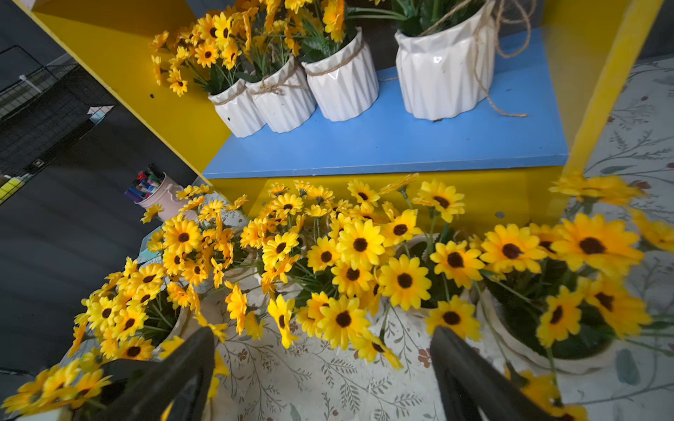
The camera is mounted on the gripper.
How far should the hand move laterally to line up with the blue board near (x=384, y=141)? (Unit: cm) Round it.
right by 7 centimetres
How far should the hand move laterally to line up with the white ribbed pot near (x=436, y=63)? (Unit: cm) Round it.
right by 10 centimetres
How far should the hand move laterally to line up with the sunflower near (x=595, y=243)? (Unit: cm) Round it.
right by 16 centimetres
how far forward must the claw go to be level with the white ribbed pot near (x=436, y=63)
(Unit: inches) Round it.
8 inches
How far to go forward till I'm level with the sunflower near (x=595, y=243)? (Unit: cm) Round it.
6 centimetres
